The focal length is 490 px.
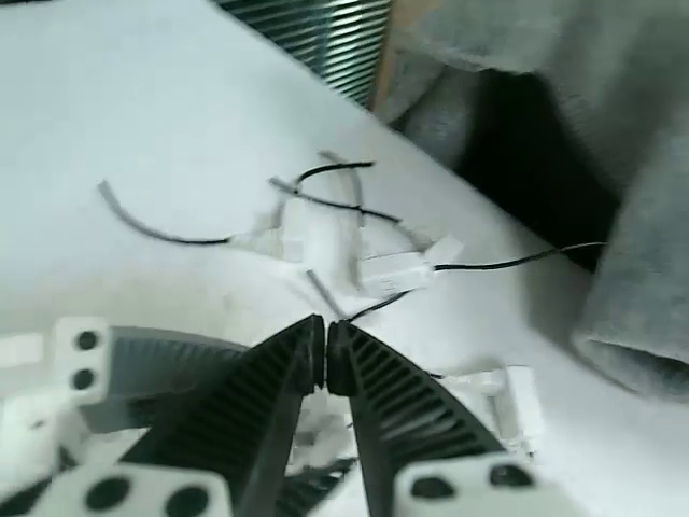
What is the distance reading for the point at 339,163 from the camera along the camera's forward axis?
0.492 meters

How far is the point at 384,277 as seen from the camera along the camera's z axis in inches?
15.69

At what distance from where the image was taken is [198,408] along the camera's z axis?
96 millimetres

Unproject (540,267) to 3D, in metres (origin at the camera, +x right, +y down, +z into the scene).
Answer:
(0.185, 0.015, 0.450)

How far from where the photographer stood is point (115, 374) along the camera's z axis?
0.480 feet

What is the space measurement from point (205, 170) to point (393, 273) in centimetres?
19.7

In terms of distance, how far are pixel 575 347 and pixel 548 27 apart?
244 millimetres

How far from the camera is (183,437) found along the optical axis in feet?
0.289

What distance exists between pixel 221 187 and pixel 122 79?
0.613ft

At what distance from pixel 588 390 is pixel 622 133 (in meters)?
0.191

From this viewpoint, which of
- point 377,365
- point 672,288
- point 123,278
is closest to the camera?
point 377,365

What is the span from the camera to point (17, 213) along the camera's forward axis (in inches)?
14.92

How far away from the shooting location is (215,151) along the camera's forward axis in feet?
1.538

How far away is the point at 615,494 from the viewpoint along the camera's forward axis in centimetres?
32.9

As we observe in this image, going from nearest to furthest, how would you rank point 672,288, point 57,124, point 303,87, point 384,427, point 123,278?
point 384,427, point 672,288, point 123,278, point 57,124, point 303,87

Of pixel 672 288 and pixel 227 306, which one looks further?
pixel 227 306

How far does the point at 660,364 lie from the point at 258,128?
0.407m

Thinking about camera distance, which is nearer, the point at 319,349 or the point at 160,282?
the point at 319,349

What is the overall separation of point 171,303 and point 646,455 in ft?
1.177

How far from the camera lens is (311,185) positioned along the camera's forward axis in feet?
1.521

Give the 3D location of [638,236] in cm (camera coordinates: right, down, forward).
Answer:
(18.6, -0.9, 30.5)

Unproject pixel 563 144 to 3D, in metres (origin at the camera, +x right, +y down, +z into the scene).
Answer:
(0.176, -0.084, 0.385)

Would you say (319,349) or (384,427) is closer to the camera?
(384,427)
